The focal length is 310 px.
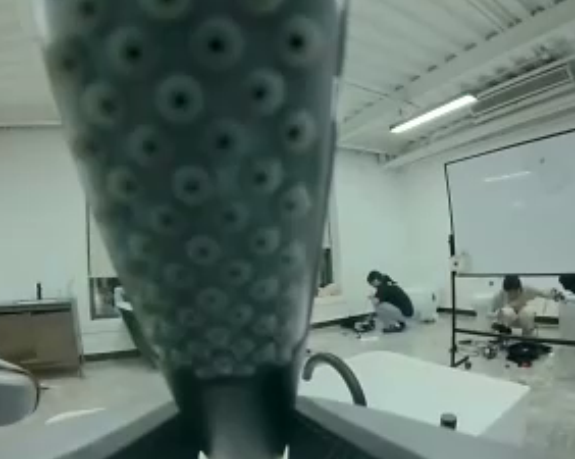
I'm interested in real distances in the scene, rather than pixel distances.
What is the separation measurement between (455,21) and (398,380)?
8.683 ft

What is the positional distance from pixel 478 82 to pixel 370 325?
3.090m

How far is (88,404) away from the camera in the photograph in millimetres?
1781

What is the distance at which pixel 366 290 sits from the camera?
4.476m

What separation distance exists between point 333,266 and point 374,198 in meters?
1.268

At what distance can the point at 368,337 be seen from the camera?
11.335 feet

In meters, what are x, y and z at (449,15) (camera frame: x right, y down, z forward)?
(1.302, -1.671, 2.071)

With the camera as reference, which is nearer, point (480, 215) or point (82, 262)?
point (480, 215)

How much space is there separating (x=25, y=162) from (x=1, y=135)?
447mm

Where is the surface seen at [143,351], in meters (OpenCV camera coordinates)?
(-1.343, 1.160, 2.580)

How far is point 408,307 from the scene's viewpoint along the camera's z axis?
11.890 ft

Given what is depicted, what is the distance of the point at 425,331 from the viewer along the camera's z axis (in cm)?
351.2

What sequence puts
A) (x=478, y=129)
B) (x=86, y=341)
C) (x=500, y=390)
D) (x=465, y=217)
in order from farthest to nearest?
(x=478, y=129) → (x=86, y=341) → (x=465, y=217) → (x=500, y=390)

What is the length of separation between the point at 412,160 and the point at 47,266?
16.395 ft

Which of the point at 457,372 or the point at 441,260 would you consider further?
the point at 441,260

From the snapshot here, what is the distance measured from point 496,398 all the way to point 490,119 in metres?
3.585

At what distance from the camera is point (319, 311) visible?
409.2 centimetres

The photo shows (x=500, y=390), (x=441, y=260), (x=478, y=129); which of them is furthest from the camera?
(x=441, y=260)

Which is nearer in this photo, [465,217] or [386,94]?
[465,217]

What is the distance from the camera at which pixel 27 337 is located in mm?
2052

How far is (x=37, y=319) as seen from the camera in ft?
6.939

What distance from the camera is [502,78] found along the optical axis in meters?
2.942

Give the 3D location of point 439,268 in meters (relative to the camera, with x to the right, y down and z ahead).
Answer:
(2.263, 0.552, 4.409)
